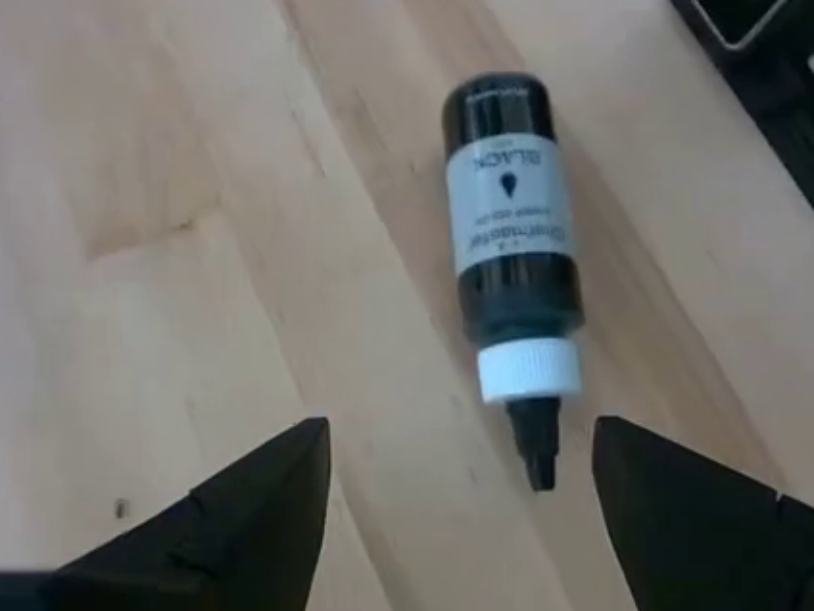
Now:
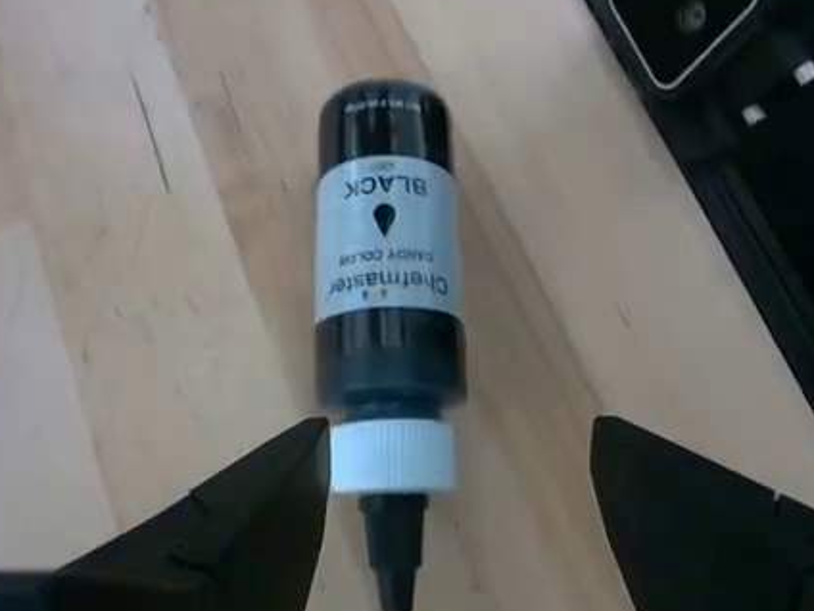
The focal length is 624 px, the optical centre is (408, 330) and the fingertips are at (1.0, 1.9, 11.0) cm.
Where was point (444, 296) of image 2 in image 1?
[561, 242]
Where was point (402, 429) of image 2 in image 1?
[535, 347]
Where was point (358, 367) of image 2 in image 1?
[495, 302]
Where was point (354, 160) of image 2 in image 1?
[476, 141]
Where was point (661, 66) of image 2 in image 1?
[729, 30]
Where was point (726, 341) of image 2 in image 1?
[804, 268]
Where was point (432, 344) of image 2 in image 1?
[553, 279]
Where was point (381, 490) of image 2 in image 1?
[522, 396]
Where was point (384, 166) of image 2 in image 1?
[503, 143]
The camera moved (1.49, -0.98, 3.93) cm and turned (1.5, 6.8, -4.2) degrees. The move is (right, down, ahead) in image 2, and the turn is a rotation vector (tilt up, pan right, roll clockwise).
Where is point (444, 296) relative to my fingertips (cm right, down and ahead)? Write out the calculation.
In image 1: (561, 242)
Lens distortion: small
Without the rotation = (561, 242) rotated by (-1.5, -6.8, 4.2) degrees = (489, 269)
Disparity in x = 489 − 444 = 45 px
Pixels from centre = 489 − 408 = 81 px
Depth = (focal length × move right − pixels from centre × move ahead) / disparity = (624 × 1.49 − 81 × 3.93) / 45 = (929.76 − 318.33) / 45 = 611.43 / 45 = 13.6 cm
Right of the camera = (x − centre x) × depth / focal length = (444 − 408) × 13.6 / 624 = 0.8 cm
Down from the camera = (y − centre y) × depth / focal length = (296 − 330) × 13.6 / 624 = -0.7 cm
Offset = (right, down, depth) − fingertips = (0.8, -0.7, 13.6) − (1.0, 1.9, 11.0) = (-0.2, -2.6, 2.6) cm
If I closed now, would that point be between the fingertips? no
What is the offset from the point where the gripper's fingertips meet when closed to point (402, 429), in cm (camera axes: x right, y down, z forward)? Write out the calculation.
In image 1: (535, 347)
Lens distortion: small
Without the rotation = (535, 347) rotated by (-1.5, -6.8, 4.2) degrees = (457, 369)
Disparity in y = 369 − 429 = -60 px
Pixels from centre = 369 − 330 = 39 px
Depth = (focal length × move down − pixels from centre × move ahead) / disparity = (624 × (-0.98) − 39 × 3.93) / (-60) = (-611.52 − 153.27) / (-60) = -764.79 / (-60) = 12.7 cm
Right of the camera = (x − centre x) × depth / focal length = (402 − 408) × 12.7 / 624 = -0.1 cm
Down from the camera = (y − centre y) × depth / focal length = (429 − 330) × 12.7 / 624 = 2.0 cm
Offset = (right, down, depth) − fingertips = (-0.1, 2.0, 12.7) − (1.0, 1.9, 11.0) = (-1.1, 0.1, 1.7) cm
If I closed now, would that point be between the fingertips? no
